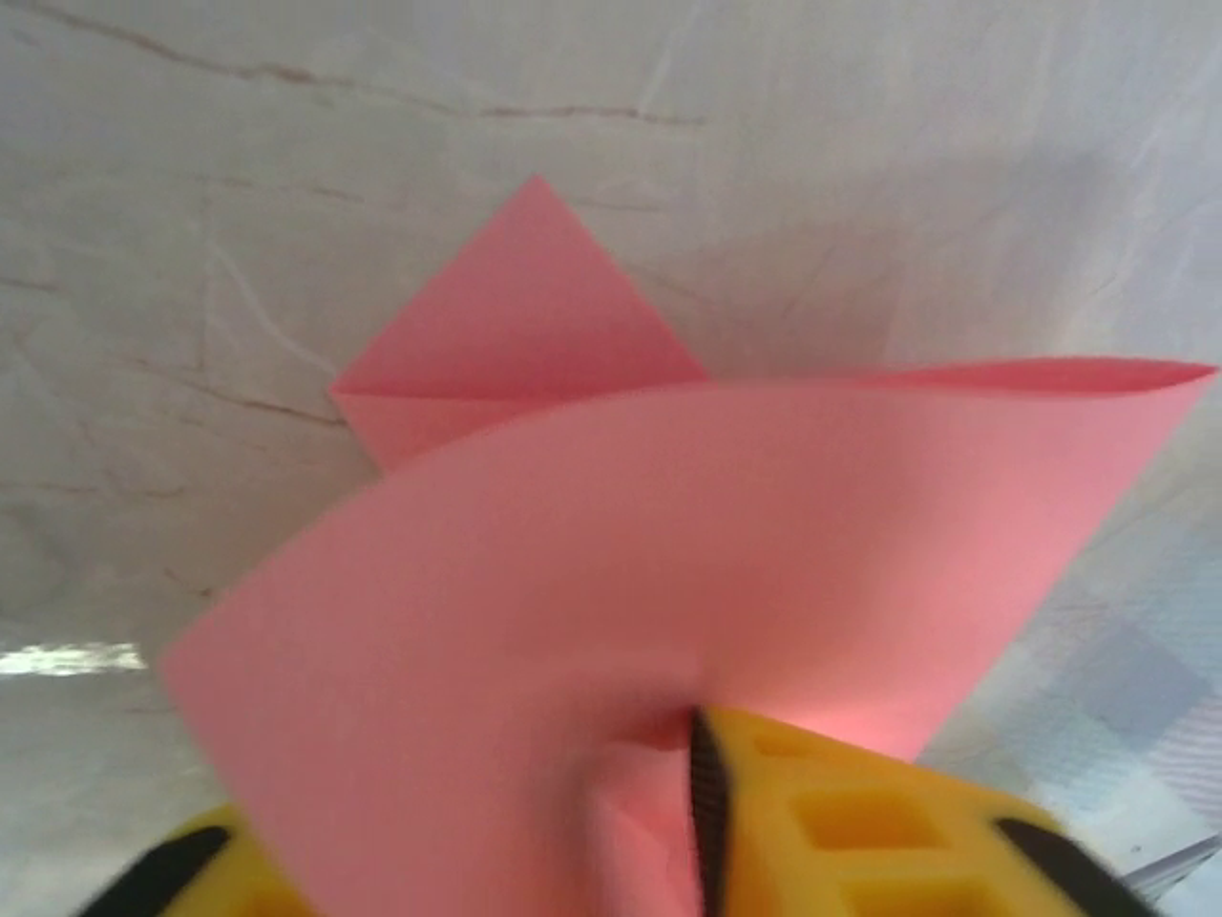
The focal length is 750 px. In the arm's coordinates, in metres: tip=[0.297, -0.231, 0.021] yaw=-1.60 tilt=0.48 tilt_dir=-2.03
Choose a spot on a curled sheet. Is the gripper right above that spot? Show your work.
Curled sheet: at (520, 667)
Going straight down, the gripper lands at: (606, 744)
Error right in the image ≈ -0.010 m
Error up in the image ≈ 0.024 m
Image right, in the arm's axes = (cos(yaw), sin(yaw)) = (cos(-1.60), sin(-1.60)) = (-0.029, -1.000)
Image up, in the arm's axes = (-sin(yaw), cos(yaw)) = (1.000, -0.029)
Move = error right · image right + error up · image up = -0.010 · (-0.029, -1.000) + 0.024 · (1.000, -0.029) = (0.024, 0.009) m
Target = tip + move = (0.297, -0.231) + (0.024, 0.009) = (0.321, -0.222) m
Distance to move = √(0.024² + 0.009²) = 0.026 m
Lined up (within 0.02 m)? 0.026 ≥ 0.02, so no
